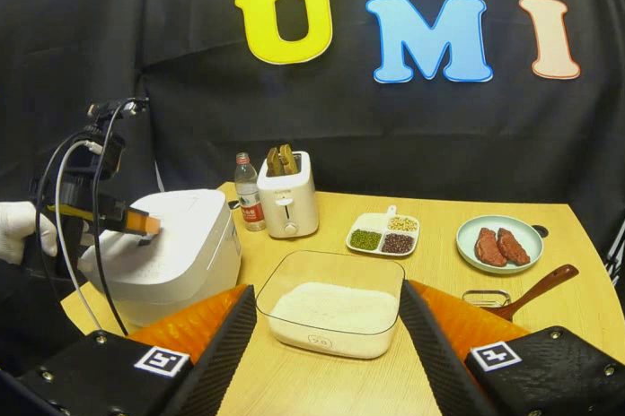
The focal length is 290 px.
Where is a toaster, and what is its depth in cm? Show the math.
Location: (284, 190)
Opposite edges: (259, 199), (315, 191)
Size in pixels = √((315 − 259)² + (199 − 191)²) = 57 px
Physical size ≈ 12.4 cm
Distance = focal length × physical size ÷ size in pixels = 290 × 12.4 ÷ 57 = 63.1 cm
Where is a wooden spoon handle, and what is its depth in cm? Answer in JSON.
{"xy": [507, 311], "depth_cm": 27.3}
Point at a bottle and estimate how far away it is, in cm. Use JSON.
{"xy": [244, 172], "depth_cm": 64.7}
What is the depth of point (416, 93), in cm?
75.4
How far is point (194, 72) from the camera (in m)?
0.878
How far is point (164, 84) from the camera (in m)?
0.921
